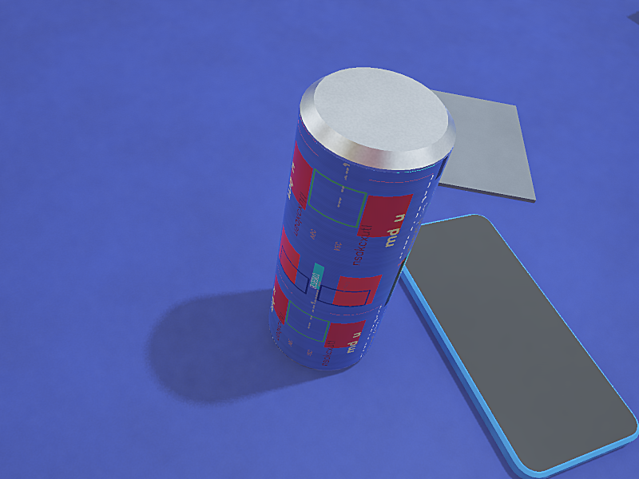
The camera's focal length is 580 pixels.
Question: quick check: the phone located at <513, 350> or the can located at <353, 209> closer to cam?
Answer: the can

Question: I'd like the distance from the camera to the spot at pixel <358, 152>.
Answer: about 17.5 cm

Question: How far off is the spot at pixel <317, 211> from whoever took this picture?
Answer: about 19.8 cm

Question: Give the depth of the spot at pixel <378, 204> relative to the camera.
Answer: about 18.7 cm

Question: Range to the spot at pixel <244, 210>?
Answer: about 33.4 cm

